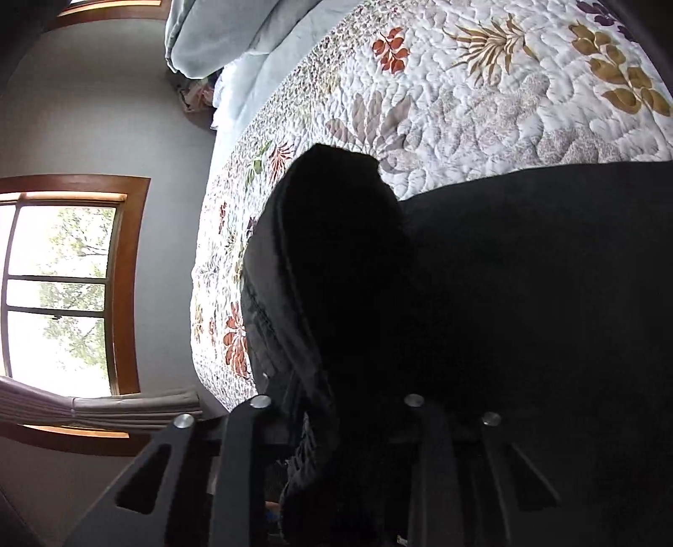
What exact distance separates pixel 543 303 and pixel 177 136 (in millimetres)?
2194

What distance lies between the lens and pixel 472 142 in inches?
6.01

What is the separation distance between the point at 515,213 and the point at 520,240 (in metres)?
0.017

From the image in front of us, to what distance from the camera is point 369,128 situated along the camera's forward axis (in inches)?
9.83

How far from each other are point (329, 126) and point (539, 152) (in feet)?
0.932

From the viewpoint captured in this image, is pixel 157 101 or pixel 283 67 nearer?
pixel 283 67

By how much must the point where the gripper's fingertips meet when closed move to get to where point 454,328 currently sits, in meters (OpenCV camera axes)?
(0.073, -0.011, 0.019)

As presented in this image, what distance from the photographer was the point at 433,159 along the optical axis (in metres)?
0.185

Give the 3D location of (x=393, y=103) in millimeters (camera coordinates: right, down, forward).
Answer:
(61, -196, 220)

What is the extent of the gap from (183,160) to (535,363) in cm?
206.0

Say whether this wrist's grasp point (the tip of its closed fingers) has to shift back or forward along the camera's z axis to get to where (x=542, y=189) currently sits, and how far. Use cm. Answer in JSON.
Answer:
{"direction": "back", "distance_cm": 2.0}

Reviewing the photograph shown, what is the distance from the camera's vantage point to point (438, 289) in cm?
15.7

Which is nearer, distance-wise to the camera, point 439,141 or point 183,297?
point 439,141

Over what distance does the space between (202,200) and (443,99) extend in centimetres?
176.6

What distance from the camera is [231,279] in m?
0.542

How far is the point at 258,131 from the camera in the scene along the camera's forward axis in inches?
21.13

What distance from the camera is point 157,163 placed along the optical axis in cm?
134.3

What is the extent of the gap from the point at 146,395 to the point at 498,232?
5.077 feet

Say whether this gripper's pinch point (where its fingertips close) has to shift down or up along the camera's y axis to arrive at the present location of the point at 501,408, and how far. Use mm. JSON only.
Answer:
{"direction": "down", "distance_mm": 36}

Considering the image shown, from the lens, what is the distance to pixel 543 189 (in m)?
0.109

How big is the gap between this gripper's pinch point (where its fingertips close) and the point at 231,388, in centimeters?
47.9

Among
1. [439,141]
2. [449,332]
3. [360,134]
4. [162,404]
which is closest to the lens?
[449,332]

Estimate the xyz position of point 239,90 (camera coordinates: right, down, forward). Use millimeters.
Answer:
(-369, -750, 724)

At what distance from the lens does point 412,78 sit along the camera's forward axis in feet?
0.644

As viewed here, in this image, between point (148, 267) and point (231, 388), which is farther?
point (148, 267)

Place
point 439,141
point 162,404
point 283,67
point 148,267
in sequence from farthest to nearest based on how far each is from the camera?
point 148,267, point 162,404, point 283,67, point 439,141

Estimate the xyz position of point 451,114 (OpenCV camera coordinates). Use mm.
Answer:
(97, -145, 166)
